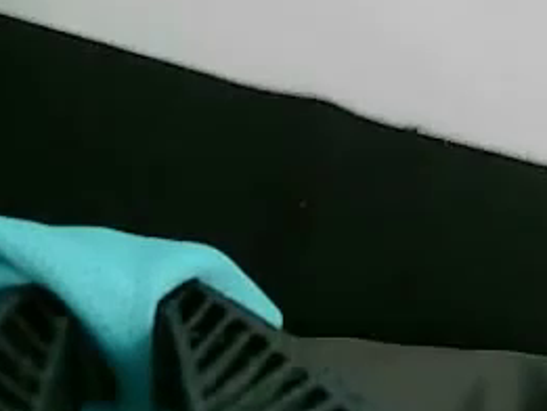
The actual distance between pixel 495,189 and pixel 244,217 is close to 4.9 in.
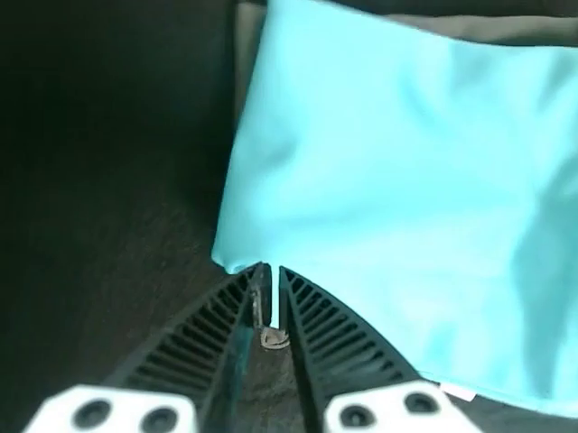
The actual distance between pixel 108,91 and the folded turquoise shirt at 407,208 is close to 5.7 in.
